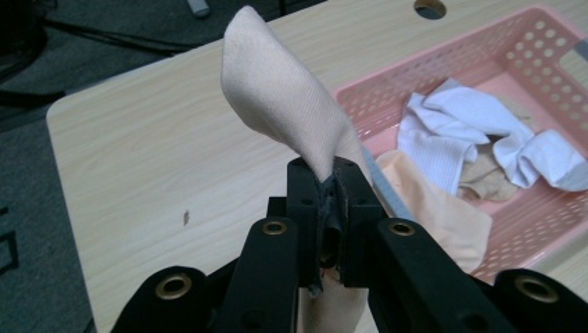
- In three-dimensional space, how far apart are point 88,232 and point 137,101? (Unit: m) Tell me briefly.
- The distance of point 88,232 from point 137,101 is about 0.165m.
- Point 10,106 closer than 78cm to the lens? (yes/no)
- no
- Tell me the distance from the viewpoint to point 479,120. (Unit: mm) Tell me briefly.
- From where the picture was taken, point 479,120 is about 343mm away.
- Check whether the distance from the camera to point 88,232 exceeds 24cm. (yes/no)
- yes
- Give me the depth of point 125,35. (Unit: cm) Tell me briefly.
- Measured from the camera, point 125,35 is 126.5cm away.
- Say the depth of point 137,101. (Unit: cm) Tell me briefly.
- The camera is separated from point 137,101 by 37.8cm.
